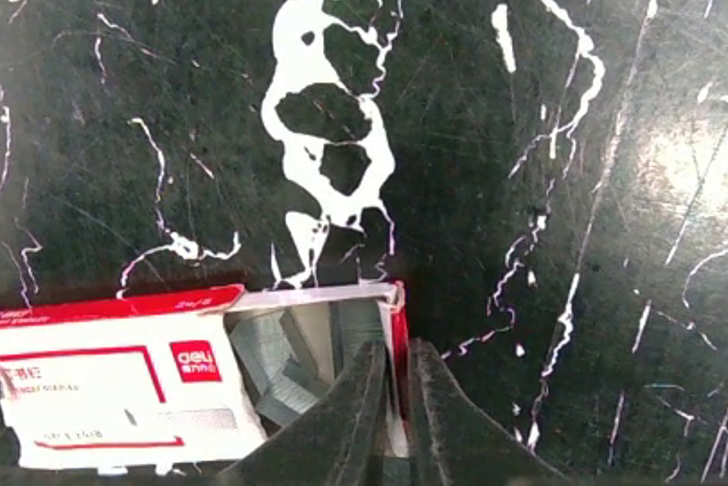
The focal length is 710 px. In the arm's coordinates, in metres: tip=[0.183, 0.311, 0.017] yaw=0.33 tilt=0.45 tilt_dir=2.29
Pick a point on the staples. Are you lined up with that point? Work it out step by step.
Staples: at (286, 359)
Going straight down, the gripper lands at: (396, 361)
Gap right in the picture ≈ -0.023 m
Gap up in the picture ≈ 0.001 m
Picture right, in the arm's axes = (cos(yaw), sin(yaw)) = (cos(0.33), sin(0.33)) = (0.946, 0.324)
Picture up, in the arm's axes = (-sin(yaw), cos(yaw)) = (-0.324, 0.946)
Move = gap right × picture right + gap up × picture up = -0.023 × (0.946, 0.324) + 0.001 × (-0.324, 0.946) = (-0.022, -0.007) m
New position = tip + move = (0.183, 0.311) + (-0.022, -0.007) = (0.161, 0.304) m
Length of the move = √((-0.022)² + (-0.007)²) = 0.023 m
Lined up (within 0.02 m)? 0.023 ≥ 0.02, so no
